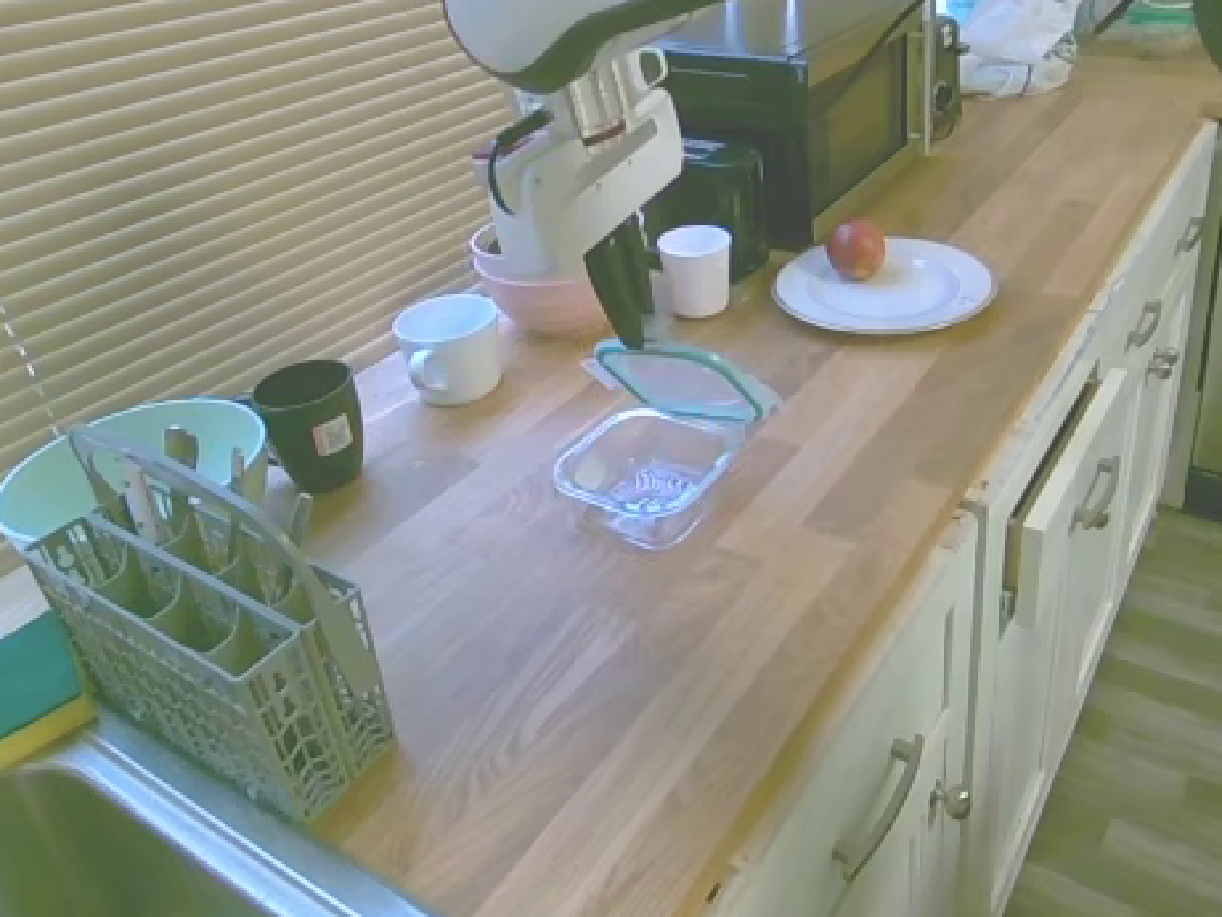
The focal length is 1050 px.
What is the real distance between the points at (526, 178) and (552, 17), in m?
0.146
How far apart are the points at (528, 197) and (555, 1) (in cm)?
16.1
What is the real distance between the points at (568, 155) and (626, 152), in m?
0.070
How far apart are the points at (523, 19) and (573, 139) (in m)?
0.163
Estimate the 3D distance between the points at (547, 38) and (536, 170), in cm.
13.6
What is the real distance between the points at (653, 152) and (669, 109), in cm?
3.8
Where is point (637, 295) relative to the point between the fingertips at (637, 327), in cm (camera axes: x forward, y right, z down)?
-2.1, 0.2, -2.4
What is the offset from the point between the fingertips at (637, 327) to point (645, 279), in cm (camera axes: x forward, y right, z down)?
-1.2, 0.7, -3.6
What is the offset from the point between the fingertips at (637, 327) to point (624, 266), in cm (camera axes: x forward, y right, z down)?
-3.8, -0.6, -4.5
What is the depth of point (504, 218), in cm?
67.0
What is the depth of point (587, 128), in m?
0.704
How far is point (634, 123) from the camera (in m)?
0.765
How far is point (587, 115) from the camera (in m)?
0.687
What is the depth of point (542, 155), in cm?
66.8
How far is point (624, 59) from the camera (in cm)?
70.3
